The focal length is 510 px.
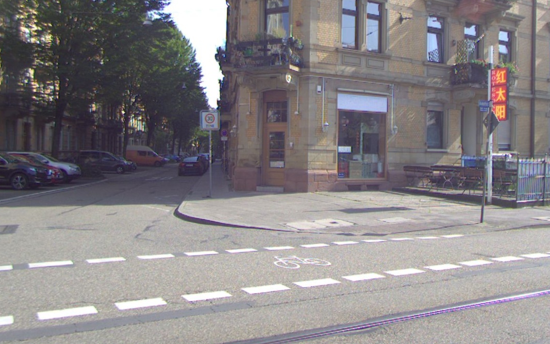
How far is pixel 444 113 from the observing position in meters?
22.4

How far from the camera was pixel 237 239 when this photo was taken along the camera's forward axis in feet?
29.6

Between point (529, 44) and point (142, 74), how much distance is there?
3704 cm

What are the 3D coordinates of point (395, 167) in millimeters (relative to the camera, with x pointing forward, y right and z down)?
(20839, 5005, -191)

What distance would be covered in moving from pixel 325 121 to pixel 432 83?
233 inches

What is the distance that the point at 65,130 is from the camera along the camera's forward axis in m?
48.6

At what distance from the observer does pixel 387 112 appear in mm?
20560

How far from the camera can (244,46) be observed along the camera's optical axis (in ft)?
62.4

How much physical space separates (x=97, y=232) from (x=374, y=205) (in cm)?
787

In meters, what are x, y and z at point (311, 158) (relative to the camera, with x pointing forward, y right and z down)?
(18.97, 1.40, -0.49)

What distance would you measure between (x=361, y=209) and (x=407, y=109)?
29.9 feet

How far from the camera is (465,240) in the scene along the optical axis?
9.27 m

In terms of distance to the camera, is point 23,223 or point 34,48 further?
point 34,48

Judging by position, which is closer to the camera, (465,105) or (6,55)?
(465,105)

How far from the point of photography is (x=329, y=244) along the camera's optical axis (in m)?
8.66

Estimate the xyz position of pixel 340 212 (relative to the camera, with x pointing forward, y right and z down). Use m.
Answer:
(13.04, 1.70, 1.00)

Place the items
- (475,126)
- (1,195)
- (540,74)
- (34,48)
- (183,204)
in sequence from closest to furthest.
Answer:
(183,204) → (1,195) → (475,126) → (540,74) → (34,48)

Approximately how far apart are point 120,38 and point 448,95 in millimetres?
18231

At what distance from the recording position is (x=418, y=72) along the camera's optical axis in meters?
21.6

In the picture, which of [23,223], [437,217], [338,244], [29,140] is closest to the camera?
[338,244]

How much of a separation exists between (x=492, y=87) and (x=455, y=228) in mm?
6718

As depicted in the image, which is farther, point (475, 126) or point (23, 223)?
point (475, 126)

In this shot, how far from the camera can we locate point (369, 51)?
20.0 meters
